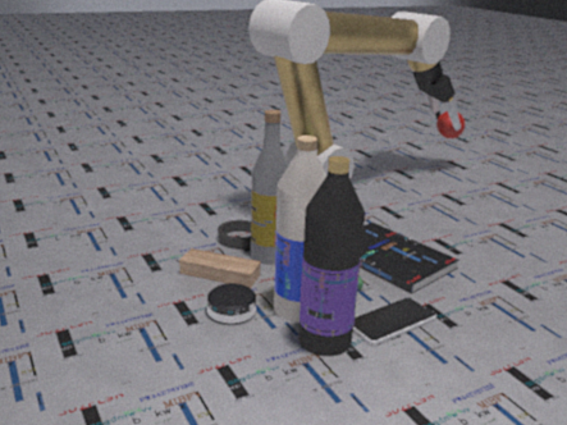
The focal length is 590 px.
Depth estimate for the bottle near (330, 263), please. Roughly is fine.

Somewhere near 0.9 meters.

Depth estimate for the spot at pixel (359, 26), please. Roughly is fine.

Somewhere near 1.3 meters.

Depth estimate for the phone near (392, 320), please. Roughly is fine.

Somewhere near 1.0 meters.

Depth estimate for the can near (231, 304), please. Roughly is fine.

Somewhere near 1.0 meters.

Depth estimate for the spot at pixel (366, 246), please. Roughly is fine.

Somewhere near 1.2 meters.

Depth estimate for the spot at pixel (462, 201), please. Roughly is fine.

Somewhere near 1.5 meters.

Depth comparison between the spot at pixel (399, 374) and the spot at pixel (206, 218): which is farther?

The spot at pixel (206, 218) is the farther one.

